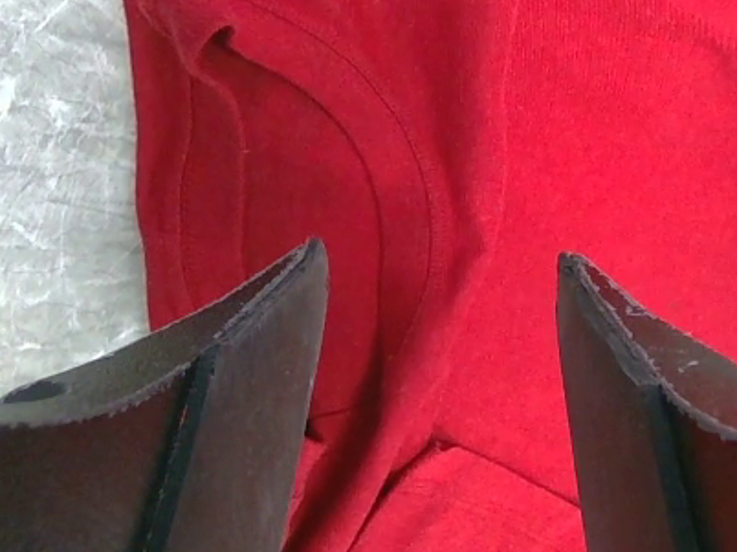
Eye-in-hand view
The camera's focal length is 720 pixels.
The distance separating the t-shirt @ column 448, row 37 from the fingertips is 4.8 inches.
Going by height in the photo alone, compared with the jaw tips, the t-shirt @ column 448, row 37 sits higher.
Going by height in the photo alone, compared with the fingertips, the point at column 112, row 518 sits lower.
